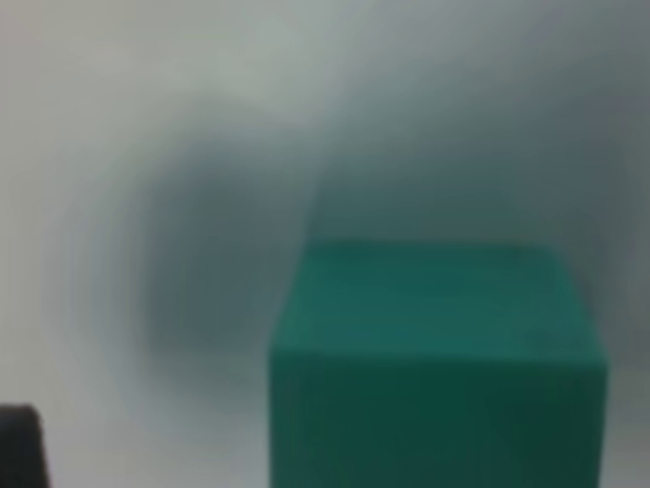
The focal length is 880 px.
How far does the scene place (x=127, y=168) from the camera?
136mm

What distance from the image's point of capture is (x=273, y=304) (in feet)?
0.46

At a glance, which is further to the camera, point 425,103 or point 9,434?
point 425,103

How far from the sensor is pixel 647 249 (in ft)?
0.43

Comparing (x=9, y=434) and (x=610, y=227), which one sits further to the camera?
(x=610, y=227)

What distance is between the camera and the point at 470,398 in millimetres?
100

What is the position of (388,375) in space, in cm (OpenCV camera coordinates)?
(0.7, 1.5, 10.0)

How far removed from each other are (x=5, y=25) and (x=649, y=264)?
0.334 ft

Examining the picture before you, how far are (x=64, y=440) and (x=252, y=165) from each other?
57 mm

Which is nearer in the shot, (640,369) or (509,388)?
(509,388)

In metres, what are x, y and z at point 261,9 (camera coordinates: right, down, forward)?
(-0.009, -0.034, 0.128)

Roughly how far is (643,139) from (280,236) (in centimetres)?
5.5

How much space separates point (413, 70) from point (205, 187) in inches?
1.42

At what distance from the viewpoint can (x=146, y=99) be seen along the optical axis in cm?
13.3

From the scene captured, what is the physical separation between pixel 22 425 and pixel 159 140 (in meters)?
0.05

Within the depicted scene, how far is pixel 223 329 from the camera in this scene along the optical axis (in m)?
0.14

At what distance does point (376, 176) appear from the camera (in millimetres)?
133

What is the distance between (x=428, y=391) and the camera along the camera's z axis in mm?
100

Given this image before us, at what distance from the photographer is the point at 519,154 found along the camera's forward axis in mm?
130

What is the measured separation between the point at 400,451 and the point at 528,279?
0.111ft

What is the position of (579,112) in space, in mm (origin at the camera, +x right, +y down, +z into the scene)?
(37, -19, 128)
